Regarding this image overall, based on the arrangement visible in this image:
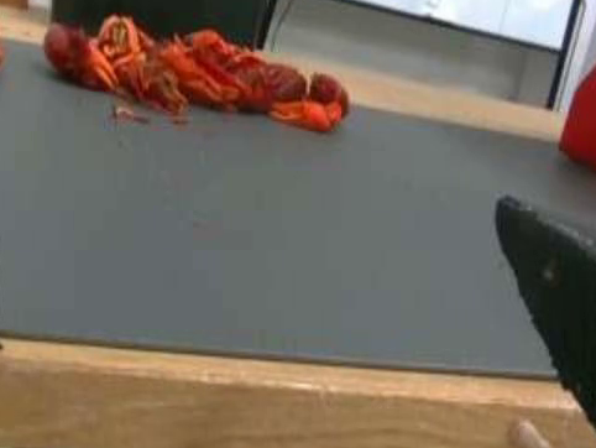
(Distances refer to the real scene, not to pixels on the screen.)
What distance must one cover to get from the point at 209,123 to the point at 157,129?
2.02 inches

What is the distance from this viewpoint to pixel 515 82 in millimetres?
3429

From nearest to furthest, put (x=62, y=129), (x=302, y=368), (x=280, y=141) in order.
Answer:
(x=302, y=368)
(x=62, y=129)
(x=280, y=141)

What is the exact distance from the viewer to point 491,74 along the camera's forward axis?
3.383 meters

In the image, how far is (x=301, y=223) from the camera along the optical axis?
0.288 meters

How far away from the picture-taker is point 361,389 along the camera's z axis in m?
0.190

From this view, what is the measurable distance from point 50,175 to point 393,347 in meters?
0.155

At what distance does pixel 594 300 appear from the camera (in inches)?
3.98

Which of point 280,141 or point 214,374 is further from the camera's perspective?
point 280,141

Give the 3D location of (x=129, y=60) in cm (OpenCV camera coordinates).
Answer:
(-12.2, -8.9, 42.0)

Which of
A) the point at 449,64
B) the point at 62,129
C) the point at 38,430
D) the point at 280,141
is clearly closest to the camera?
the point at 38,430

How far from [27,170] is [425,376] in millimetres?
176

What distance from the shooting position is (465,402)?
0.667 feet

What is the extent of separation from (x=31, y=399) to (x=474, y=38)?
11.026 feet

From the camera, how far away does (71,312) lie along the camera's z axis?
172 millimetres

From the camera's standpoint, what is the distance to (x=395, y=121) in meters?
0.599

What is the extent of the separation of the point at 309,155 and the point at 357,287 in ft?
0.543

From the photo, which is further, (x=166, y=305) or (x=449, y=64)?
(x=449, y=64)

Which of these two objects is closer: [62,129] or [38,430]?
[38,430]

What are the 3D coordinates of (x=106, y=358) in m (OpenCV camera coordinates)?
(-0.053, 0.028, 0.162)

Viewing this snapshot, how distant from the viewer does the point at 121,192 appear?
0.261m

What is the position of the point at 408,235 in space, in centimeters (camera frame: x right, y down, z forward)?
(5.4, 0.4, 31.7)

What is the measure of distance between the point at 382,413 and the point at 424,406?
0.53 inches
